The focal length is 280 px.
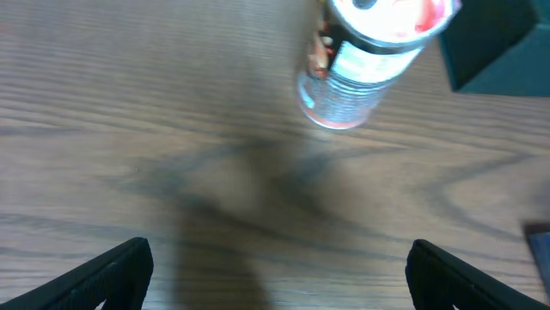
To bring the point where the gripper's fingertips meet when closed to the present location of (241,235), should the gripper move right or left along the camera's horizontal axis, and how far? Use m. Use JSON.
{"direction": "left", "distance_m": 0.023}

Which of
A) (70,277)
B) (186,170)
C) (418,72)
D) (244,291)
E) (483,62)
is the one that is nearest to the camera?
(70,277)

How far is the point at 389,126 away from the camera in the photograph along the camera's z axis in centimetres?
23.3

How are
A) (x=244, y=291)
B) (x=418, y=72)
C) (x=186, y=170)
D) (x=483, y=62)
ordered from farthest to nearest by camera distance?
(x=418, y=72) > (x=483, y=62) > (x=186, y=170) > (x=244, y=291)

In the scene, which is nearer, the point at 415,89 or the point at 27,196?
the point at 27,196

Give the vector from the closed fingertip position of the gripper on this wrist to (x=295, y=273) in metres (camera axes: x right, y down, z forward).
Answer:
(0.013, 0.045, 0.091)

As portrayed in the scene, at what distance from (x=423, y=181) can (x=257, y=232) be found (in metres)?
0.136

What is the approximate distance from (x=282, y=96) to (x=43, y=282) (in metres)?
0.204

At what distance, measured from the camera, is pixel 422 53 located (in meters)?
0.266

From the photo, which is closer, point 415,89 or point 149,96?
point 149,96

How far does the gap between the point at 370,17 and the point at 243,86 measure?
0.115 meters

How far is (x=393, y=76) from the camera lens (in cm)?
16.8

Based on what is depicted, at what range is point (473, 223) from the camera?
21.1cm

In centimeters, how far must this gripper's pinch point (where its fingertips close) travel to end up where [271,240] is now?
10.0

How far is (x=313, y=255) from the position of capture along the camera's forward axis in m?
0.191

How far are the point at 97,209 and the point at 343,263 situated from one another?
17.1cm

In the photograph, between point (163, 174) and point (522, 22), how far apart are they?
0.273m

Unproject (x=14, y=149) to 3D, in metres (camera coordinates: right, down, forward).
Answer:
(-0.184, -0.004, 0.194)

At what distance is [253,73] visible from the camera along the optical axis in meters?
0.237

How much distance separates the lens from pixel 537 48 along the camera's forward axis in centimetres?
19.9

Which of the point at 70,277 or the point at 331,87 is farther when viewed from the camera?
the point at 331,87

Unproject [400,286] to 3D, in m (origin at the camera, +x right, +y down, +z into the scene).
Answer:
(0.085, 0.090, 0.190)

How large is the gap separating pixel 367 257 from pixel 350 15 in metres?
0.154

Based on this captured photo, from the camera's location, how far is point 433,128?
9.34 inches

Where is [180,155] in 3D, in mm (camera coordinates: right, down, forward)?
(-71, 0, 205)

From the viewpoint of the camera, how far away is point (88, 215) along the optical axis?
0.184 meters

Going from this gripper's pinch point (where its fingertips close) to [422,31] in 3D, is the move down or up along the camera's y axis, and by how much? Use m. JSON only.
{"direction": "up", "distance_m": 0.098}
